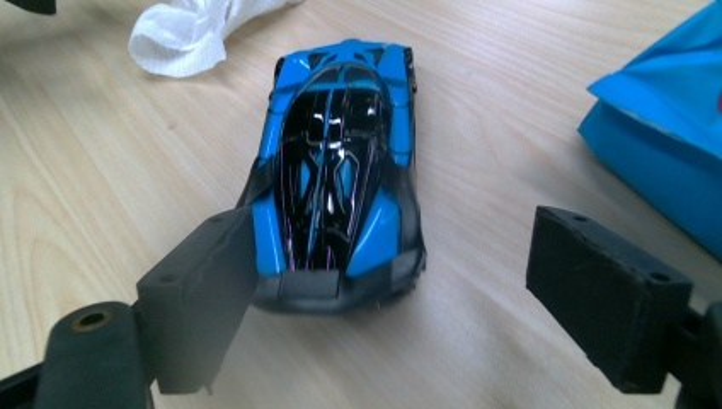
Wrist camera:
From this vantage point, how far off is the car at column 341, row 161?
1: 13.0 centimetres
2: 6.1 centimetres
1
Check whether the distance from the camera to pixel column 210, row 271 is below 3 centimetres.
1: Yes
2: No
2
For this image, is the camera closer to pixel column 481, row 178 or not, when compared with pixel column 421, row 115?
1: Yes
2: No
1
